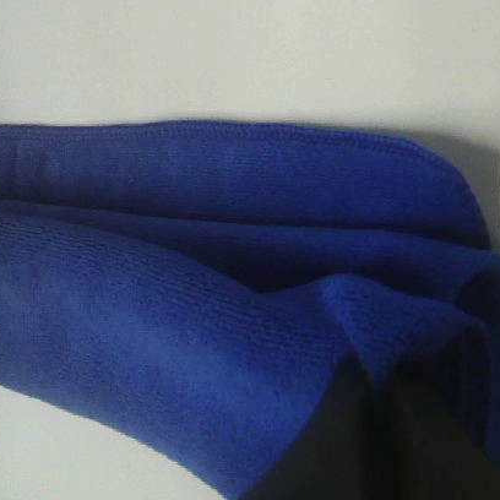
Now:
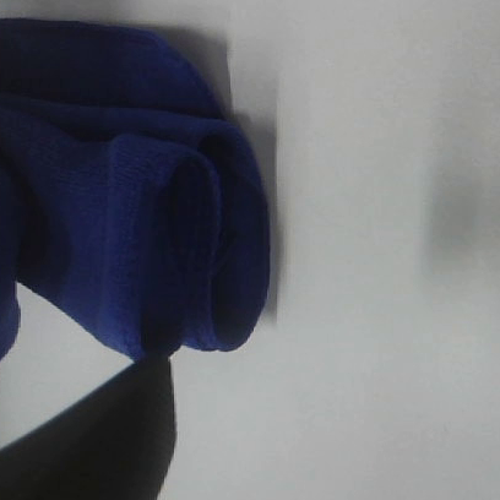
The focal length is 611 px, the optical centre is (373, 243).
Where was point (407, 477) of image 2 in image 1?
out of view
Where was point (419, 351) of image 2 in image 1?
out of view
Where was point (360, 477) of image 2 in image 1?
out of view
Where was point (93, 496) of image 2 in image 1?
on the gripper
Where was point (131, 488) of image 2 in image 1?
on the gripper
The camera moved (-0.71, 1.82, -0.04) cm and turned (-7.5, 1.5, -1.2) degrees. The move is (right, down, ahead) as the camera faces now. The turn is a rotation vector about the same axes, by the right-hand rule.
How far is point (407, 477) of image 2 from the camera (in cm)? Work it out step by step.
Match in image 1: out of view, so can't triangulate
Depth by eye ~ 20.5 cm
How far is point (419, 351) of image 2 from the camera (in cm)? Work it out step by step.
Match in image 1: out of view, so can't triangulate
Depth by eye ~ 18.9 cm
